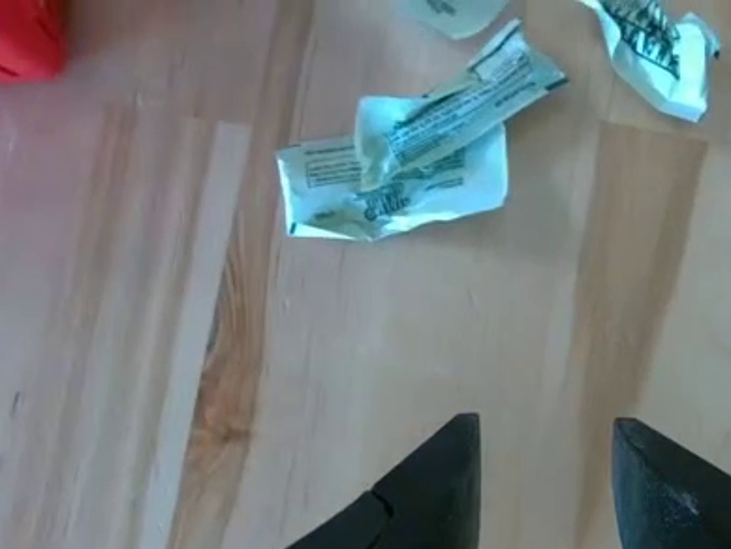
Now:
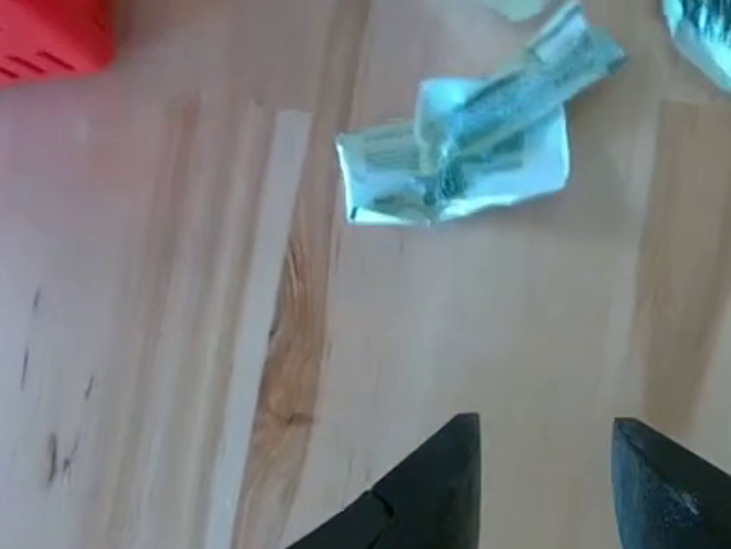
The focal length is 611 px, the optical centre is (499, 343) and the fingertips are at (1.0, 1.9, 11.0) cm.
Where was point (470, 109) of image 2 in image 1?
[411, 126]
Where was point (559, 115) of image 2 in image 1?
[499, 134]
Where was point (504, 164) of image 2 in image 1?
[445, 181]
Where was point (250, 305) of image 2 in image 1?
[186, 322]
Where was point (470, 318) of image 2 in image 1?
[411, 333]
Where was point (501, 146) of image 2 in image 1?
[443, 163]
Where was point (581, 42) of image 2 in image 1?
[521, 62]
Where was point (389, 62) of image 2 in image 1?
[331, 78]
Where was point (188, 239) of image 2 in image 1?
[123, 253]
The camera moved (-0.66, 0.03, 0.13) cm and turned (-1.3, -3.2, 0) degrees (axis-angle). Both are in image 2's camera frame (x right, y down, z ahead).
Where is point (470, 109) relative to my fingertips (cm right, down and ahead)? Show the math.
Match in image 1: (411, 126)
Lens distortion: small
With the camera's turn undone = (411, 126) rotated by (1.3, 3.2, 0) degrees = (445, 112)
Shift in x = 445 − 470 = -25 px
Pixels from centre = 445 − 499 = -54 px
Depth = (focal length × move right − pixels from centre × move ahead) / shift = (611 × (-0.66) − (-54) × 0.13) / (-25) = (-403.26 − (-7.02)) / (-25) = -396.24 / (-25) = 15.8 cm
Right of the camera = (x − centre x) × depth / focal length = (470 − 499) × 15.8 / 611 = -0.7 cm
Down from the camera = (y − centre y) × depth / focal length = (109 − 343) × 15.8 / 611 = -6.1 cm
Offset = (right, down, depth) − fingertips = (-0.7, -6.1, 15.8) − (1.0, 1.9, 11.0) = (-1.7, -8.0, 4.8) cm
Between the fingers? no
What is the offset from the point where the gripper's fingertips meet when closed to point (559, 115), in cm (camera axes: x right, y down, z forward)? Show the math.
Match in image 1: (499, 134)
Lens distortion: small
With the camera's turn undone = (499, 134) rotated by (1.3, 3.2, 0) degrees = (533, 118)
Shift in x = 533 − 559 = -26 px
Pixels from centre = 533 − 499 = 34 px
Depth = (focal length × move right − pixels from centre × move ahead) / shift = (611 × (-0.66) − 34 × 0.13) / (-26) = (-403.26 − 4.42) / (-26) = -407.68 / (-26) = 15.7 cm
Right of the camera = (x − centre x) × depth / focal length = (559 − 499) × 15.7 / 611 = 1.5 cm
Down from the camera = (y − centre y) × depth / focal length = (115 − 343) × 15.7 / 611 = -5.9 cm
Offset = (right, down, depth) − fingertips = (1.5, -5.9, 15.7) − (1.0, 1.9, 11.0) = (0.5, -7.8, 4.7) cm
Between the fingers? no
